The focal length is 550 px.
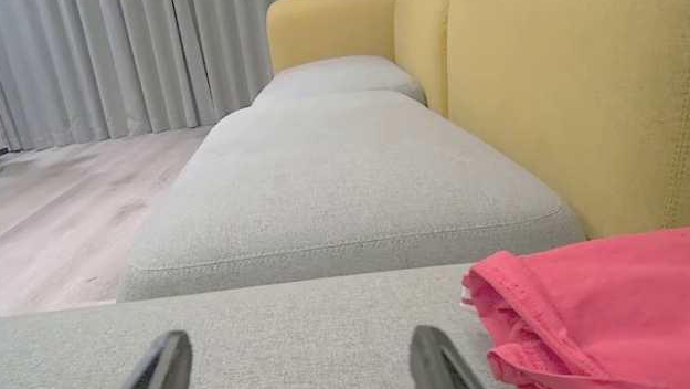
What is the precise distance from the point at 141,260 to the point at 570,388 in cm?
53.1

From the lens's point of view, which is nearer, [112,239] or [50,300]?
[50,300]

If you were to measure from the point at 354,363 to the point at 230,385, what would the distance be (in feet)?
0.23

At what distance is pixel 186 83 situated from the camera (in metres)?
3.68

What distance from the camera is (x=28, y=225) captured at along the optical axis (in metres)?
1.99

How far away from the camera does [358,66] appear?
230.4 centimetres

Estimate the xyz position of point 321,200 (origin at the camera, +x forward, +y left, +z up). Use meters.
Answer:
(0.674, 0.029, -0.008)

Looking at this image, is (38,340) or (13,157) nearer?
(38,340)

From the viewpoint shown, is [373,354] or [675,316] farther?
[373,354]

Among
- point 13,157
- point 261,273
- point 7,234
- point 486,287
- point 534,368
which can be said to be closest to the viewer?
point 534,368

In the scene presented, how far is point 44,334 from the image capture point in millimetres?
377

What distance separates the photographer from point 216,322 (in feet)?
1.19

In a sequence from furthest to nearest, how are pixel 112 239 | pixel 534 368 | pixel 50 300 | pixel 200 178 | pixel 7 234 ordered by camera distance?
1. pixel 7 234
2. pixel 112 239
3. pixel 50 300
4. pixel 200 178
5. pixel 534 368

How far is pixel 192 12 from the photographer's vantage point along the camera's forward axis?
3.58 metres

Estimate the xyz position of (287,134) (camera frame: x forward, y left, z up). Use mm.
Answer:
(1025, 107, 107)

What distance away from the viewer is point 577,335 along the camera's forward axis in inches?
9.15

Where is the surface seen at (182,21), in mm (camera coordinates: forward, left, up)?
(3586, 1027, 1069)

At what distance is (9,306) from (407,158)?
3.733 ft

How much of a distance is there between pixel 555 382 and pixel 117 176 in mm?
2665

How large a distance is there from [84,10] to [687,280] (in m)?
3.94

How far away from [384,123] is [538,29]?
287 mm

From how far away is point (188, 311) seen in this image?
1.292ft

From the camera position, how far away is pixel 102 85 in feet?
12.02
